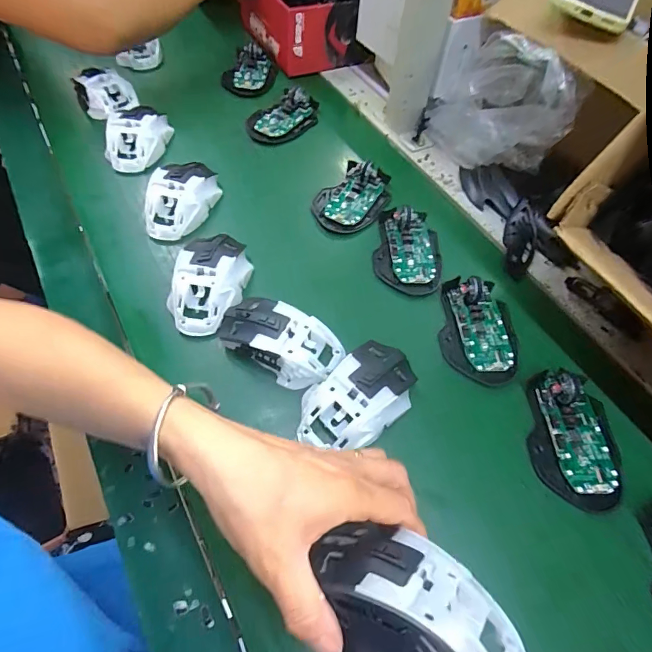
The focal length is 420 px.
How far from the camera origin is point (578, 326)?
1.398ft

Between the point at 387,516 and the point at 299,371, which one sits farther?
the point at 299,371

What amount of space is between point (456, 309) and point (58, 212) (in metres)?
0.456

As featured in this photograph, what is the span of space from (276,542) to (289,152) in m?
0.485

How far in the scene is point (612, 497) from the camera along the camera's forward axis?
0.330 m

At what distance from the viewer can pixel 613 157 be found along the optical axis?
31.8cm

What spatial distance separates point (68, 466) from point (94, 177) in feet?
1.616

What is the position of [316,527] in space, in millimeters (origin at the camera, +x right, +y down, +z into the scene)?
(-5, 101, 211)

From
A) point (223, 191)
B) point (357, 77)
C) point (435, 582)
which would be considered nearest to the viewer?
point (435, 582)

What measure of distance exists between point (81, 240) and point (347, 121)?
1.308ft

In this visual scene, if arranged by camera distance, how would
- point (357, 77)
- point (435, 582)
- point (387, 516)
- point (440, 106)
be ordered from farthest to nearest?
point (357, 77)
point (440, 106)
point (387, 516)
point (435, 582)

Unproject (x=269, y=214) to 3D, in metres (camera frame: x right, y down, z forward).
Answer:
(-0.067, -0.132, 0.494)

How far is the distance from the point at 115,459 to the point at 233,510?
176mm

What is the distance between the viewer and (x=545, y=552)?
31.0cm

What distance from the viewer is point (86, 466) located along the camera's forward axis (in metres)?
0.719

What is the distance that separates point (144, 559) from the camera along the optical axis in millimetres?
296

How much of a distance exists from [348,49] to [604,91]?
376mm

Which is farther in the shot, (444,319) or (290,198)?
(290,198)

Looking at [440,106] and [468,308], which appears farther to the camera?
[440,106]

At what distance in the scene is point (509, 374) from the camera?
15.13 inches

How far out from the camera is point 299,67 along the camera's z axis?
2.166 ft

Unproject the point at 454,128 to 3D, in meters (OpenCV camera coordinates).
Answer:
(0.167, -0.257, 0.542)

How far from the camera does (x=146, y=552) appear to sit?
298mm
